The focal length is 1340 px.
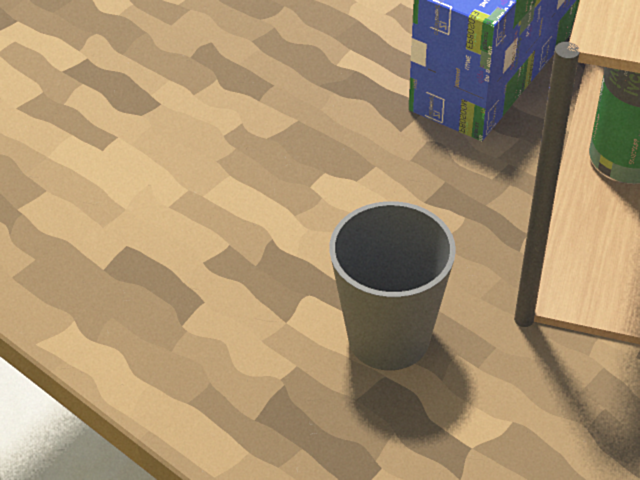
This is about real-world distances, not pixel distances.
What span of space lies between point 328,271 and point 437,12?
181mm

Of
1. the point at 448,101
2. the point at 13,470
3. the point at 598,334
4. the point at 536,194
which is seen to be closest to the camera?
the point at 536,194

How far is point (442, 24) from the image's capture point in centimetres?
86.5

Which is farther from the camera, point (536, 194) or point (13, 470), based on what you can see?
point (13, 470)

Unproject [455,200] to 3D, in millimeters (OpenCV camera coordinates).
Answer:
(89, -26, 881)

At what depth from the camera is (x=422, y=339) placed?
2.542 ft

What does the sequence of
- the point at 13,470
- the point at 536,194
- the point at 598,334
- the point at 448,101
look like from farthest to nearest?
the point at 13,470 → the point at 448,101 → the point at 598,334 → the point at 536,194

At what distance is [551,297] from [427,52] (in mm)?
188

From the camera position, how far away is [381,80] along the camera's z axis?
96.0 centimetres

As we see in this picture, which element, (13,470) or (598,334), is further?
(13,470)

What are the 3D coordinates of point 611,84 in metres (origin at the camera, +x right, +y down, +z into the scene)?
(0.180, -0.096, 0.830)

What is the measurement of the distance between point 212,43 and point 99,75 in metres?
0.09

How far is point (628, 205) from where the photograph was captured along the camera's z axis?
34.15 inches

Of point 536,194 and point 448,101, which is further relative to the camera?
point 448,101

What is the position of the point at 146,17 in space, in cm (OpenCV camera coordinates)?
(-13.1, -16.7, 101.0)

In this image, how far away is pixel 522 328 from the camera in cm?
81.1

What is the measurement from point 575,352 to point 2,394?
1.00 metres

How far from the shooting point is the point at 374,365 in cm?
79.0

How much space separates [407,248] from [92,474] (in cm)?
87.8

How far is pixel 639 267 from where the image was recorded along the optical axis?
0.83m

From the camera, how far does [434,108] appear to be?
36.28 inches

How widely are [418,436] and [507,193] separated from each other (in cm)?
20.0

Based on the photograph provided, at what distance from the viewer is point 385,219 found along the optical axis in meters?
0.77
